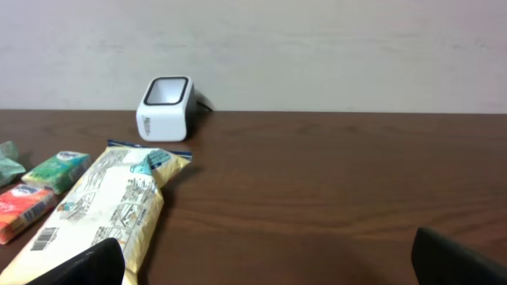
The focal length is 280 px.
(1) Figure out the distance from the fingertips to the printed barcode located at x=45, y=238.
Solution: about 11.3 inches
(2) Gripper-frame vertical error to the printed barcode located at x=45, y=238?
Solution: down 4.7 inches
